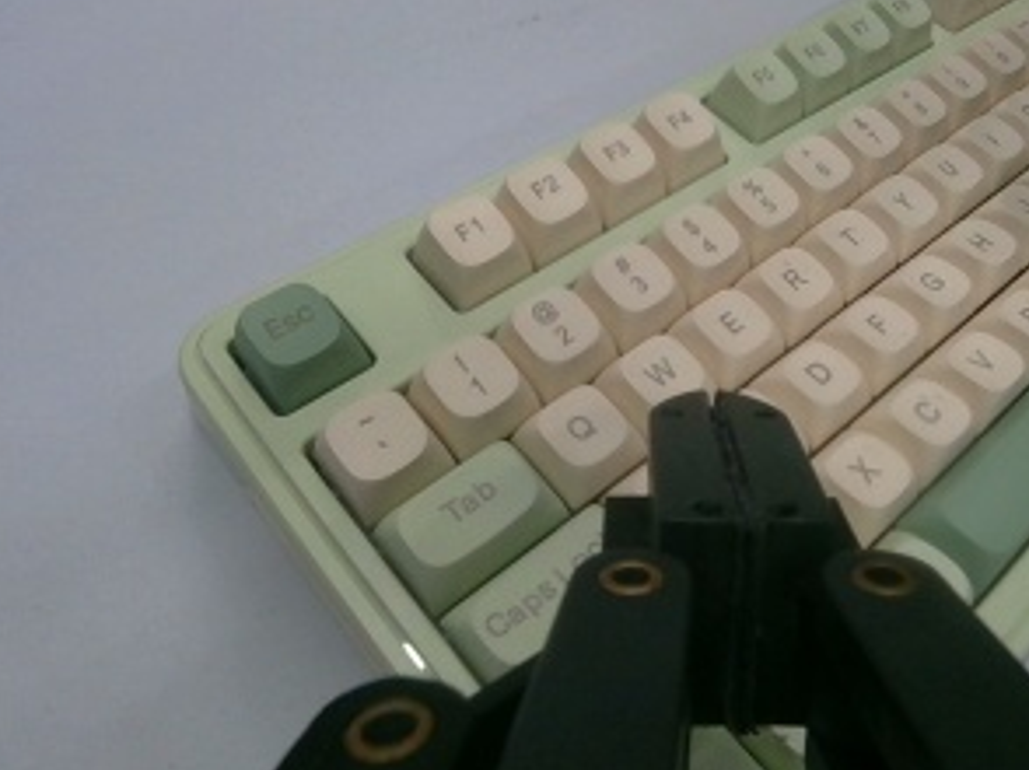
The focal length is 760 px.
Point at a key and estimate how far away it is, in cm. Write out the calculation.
Location: (463, 526)
Endpoints: (400, 576), (533, 473)
Span in the image = sqrt((533 - 400)**2 + (576 - 473)**2) = 168 px
True span ~ 2.6 cm
Depth = focal length * true span / span in the image = 760 * 2.6 / 168 = 11.8 cm
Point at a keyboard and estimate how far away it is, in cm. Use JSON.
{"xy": [813, 239], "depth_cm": 16.4}
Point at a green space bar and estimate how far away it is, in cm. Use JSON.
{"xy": [981, 509], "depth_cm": 13.3}
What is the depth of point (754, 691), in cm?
7.3
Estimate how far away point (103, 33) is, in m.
0.240
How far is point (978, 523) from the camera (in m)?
0.131
